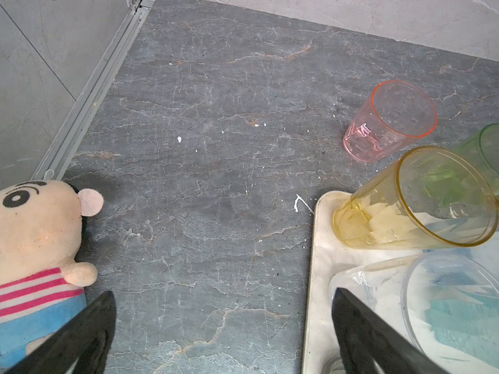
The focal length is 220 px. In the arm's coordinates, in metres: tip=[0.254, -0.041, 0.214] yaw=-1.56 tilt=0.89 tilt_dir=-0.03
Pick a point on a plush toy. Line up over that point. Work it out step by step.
Plush toy: at (19, 238)
Where the gripper would land: (217, 294)
Gap right in the image ≈ -0.193 m
Gap up in the image ≈ 0.047 m
Image right, in the arm's axes = (cos(yaw), sin(yaw)) = (cos(-1.56), sin(-1.56)) = (0.011, -1.000)
Image up, in the arm's axes = (-sin(yaw), cos(yaw)) = (1.000, 0.011)
Move = gap right × image right + gap up × image up = -0.193 × (0.011, -1.000) + 0.047 × (1.000, 0.011) = (0.045, 0.194) m
New position = tip + move = (0.254, -0.041) + (0.045, 0.194) = (0.299, 0.153) m
Distance to move = √(0.045² + 0.194²) = 0.199 m
Already lined up (within 0.02 m)? 0.199 ≥ 0.02, so no
